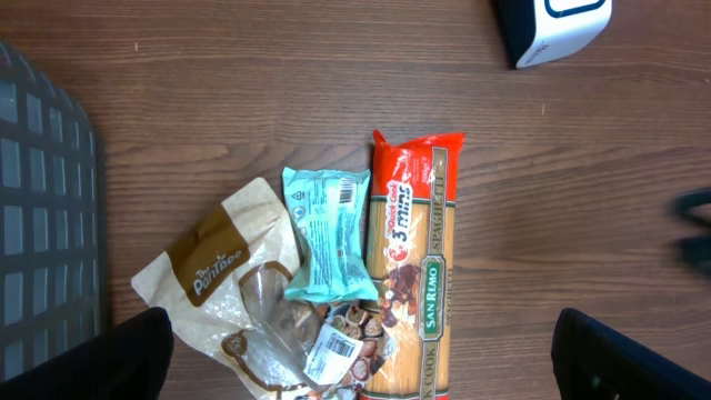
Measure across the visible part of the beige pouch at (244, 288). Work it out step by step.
Real size: about 15.6 cm
Edges: (193, 228), (305, 360)
Size in pixels = sqrt((305 - 193)^2 + (360 - 228)^2) = 173 px
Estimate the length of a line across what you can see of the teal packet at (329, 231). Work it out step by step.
Real size: about 12.3 cm
Edges: (328, 170), (331, 301)
Size in pixels = sqrt((331 - 328)^2 + (301 - 170)^2) = 131 px
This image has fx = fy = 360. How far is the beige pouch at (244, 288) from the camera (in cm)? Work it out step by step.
Depth = focal length * real size / size in pixels = 360 * 15.6 / 173 = 32.5 cm
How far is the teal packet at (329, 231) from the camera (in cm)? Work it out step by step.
Depth = focal length * real size / size in pixels = 360 * 12.3 / 131 = 33.8 cm
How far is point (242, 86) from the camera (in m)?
0.358
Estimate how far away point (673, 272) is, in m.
0.419
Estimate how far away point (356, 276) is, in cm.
32.7
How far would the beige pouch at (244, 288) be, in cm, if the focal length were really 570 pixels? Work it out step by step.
Depth = focal length * real size / size in pixels = 570 * 15.6 / 173 = 51.4 cm
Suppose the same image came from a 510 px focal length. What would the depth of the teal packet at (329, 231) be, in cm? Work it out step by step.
Depth = focal length * real size / size in pixels = 510 * 12.3 / 131 = 47.9 cm
